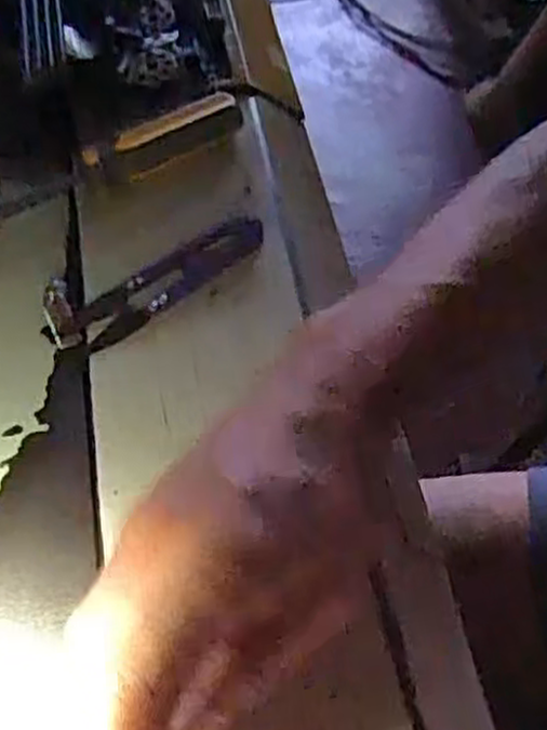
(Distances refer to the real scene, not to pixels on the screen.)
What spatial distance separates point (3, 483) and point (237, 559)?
0.438 feet

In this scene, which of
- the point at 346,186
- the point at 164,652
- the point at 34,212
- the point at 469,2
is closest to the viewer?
the point at 164,652

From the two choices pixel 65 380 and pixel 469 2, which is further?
pixel 469 2

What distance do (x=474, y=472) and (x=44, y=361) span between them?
306 millimetres

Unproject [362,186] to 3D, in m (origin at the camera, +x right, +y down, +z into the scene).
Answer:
(0.164, -0.327, 1.559)

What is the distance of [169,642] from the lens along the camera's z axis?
0.209 metres

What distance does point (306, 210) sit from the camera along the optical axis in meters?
0.401

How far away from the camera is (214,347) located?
1.140 feet

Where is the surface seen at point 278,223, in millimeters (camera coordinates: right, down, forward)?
(2, -65, 391)

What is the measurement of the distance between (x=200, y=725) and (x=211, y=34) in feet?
1.258

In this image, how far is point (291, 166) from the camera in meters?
0.425

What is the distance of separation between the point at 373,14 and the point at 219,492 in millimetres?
1946

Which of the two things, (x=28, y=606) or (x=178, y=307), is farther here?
(x=178, y=307)

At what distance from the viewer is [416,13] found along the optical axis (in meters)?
2.007

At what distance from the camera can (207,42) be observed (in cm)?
48.0

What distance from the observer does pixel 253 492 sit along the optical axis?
0.757 ft

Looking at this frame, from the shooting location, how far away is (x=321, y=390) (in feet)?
0.842

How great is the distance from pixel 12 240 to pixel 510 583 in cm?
32.4

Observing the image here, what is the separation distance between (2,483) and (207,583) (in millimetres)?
133

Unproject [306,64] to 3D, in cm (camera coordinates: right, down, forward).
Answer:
(7.1, -63.8, 181.5)

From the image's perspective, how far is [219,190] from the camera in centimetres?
41.2

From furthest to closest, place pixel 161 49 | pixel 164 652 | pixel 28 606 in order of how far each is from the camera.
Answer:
pixel 161 49
pixel 28 606
pixel 164 652

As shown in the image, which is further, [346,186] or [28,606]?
[346,186]
